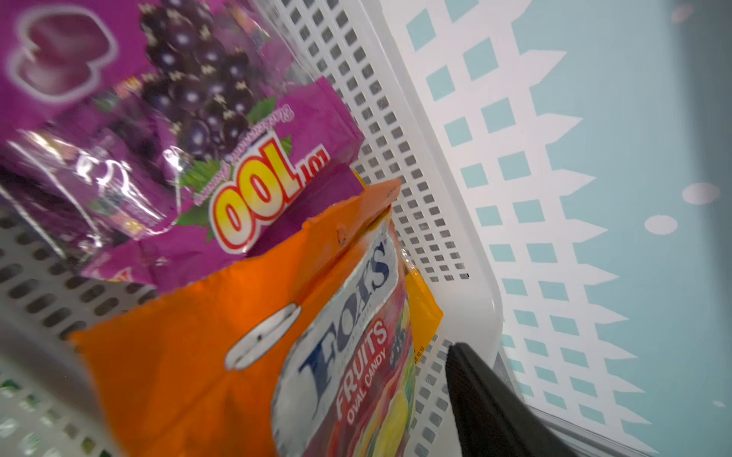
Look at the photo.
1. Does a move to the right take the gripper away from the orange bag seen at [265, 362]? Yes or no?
Yes
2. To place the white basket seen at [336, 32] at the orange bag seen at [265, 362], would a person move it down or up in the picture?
Down
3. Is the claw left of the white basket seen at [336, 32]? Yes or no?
No
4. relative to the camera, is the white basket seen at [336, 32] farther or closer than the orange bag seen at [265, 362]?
Farther
